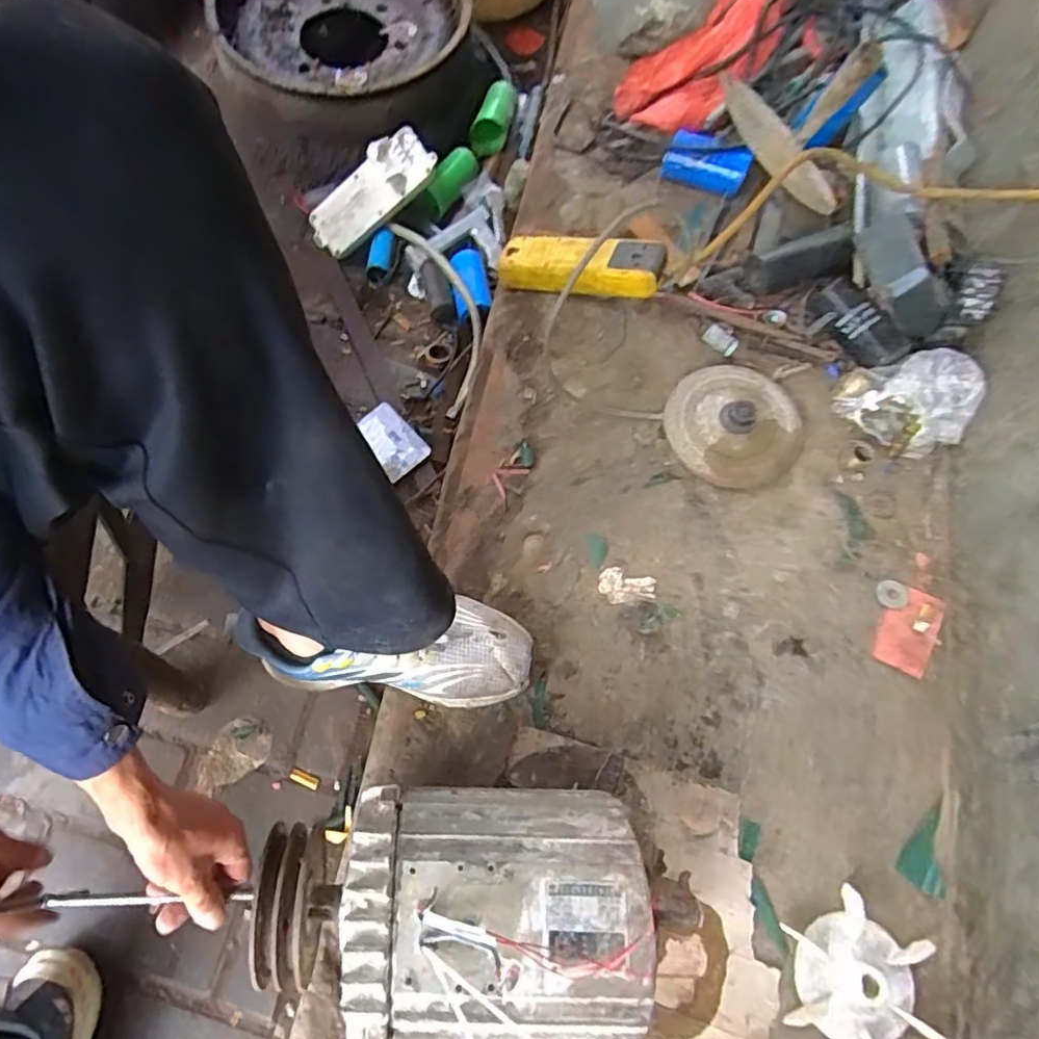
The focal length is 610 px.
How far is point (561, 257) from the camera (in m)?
0.69
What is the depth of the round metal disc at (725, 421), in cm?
66.2
